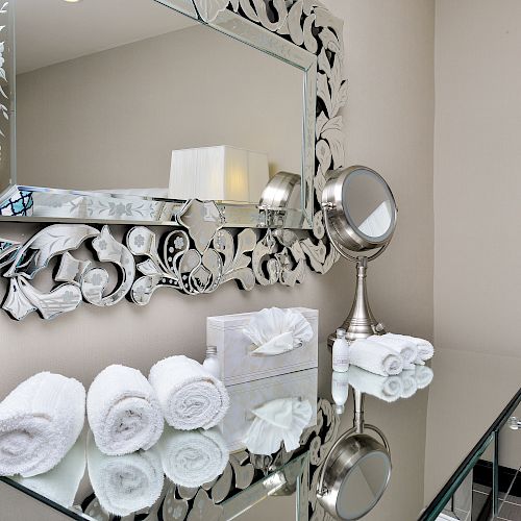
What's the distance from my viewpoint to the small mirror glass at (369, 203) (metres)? 2.033 m.
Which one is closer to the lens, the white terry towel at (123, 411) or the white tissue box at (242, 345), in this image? The white terry towel.
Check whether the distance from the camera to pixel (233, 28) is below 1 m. No.
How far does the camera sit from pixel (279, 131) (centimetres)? 197.1 cm.
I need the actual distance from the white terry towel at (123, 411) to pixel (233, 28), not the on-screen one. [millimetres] 891 mm.
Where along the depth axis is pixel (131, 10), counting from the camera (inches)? 65.0 in.
